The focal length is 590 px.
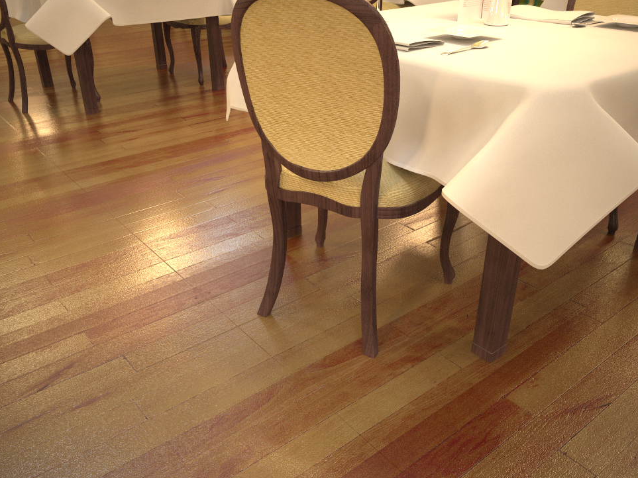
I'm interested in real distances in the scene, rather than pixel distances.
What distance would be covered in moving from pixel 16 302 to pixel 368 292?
1.13 m

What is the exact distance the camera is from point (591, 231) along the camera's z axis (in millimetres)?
2244

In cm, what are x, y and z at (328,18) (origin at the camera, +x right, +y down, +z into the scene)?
(2, -46, 123)

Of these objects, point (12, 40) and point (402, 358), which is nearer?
point (402, 358)

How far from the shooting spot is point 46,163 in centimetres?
294

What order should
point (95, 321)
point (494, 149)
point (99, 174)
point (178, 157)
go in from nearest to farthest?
point (494, 149), point (95, 321), point (99, 174), point (178, 157)

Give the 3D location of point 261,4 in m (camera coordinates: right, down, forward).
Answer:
(-0.13, -0.51, 1.29)

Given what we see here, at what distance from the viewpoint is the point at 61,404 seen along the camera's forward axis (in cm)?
146

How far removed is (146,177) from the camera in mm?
2754

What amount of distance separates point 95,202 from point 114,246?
44cm

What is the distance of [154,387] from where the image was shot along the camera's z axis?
1509 millimetres

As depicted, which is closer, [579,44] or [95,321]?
[579,44]

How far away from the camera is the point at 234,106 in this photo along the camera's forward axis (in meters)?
1.98

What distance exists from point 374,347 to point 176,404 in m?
0.54

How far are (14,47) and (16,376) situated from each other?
276cm

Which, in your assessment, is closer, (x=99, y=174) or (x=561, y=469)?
(x=561, y=469)

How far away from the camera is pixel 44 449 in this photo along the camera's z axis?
1.33 meters

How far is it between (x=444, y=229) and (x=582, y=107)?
711 millimetres

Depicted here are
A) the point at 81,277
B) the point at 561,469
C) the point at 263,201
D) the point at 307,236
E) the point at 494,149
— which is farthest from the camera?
the point at 263,201

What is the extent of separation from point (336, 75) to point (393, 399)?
2.61 feet

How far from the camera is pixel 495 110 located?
1271 mm

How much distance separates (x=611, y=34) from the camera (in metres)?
1.70

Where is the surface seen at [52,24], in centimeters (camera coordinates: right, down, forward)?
(-150, -121, 328)
